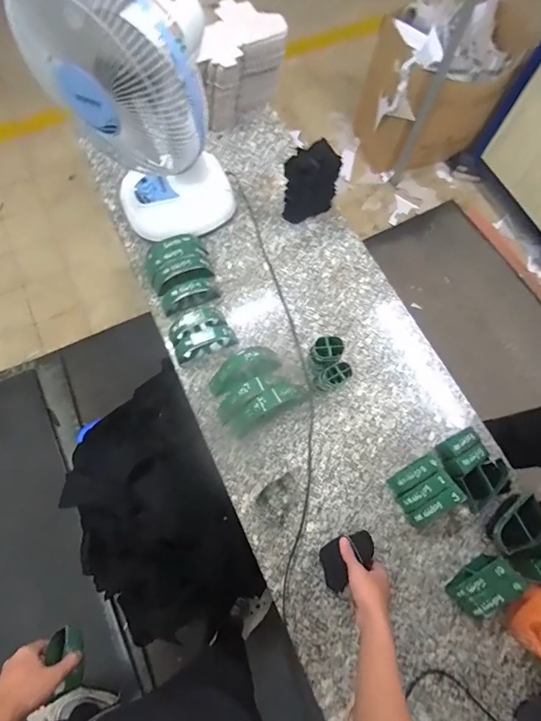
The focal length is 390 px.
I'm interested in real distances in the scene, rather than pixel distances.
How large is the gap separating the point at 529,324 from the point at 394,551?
122.7cm

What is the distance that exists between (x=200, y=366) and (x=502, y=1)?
2.174 meters

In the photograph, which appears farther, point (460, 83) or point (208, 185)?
point (460, 83)

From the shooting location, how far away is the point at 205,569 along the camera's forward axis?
3.349ft

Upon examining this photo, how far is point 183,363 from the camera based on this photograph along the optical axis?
0.876 meters

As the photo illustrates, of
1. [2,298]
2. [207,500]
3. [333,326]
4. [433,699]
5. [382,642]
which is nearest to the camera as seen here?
[382,642]

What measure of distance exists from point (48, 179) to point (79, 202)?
243mm

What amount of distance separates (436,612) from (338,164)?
0.939m

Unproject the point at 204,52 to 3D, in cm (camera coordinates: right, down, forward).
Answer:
(-16.0, -74.6, 95.4)

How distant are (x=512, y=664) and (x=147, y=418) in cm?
94.5

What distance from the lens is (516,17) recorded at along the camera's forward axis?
5.692 ft

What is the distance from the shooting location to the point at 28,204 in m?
1.989

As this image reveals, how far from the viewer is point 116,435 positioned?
109.9cm

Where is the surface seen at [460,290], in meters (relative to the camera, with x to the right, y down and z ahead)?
(0.783, -0.290, 1.625)

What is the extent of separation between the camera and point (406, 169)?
81.44 inches

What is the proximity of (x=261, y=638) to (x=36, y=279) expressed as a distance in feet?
5.805

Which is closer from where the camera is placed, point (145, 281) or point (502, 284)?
point (145, 281)

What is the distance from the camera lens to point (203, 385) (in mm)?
870

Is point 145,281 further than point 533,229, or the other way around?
point 533,229

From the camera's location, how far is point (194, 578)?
1014mm

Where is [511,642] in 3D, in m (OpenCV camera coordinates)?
(0.431, 0.504, 0.705)

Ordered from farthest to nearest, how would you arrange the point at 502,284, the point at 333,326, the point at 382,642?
1. the point at 502,284
2. the point at 333,326
3. the point at 382,642

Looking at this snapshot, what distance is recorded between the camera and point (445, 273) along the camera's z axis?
163.9 centimetres
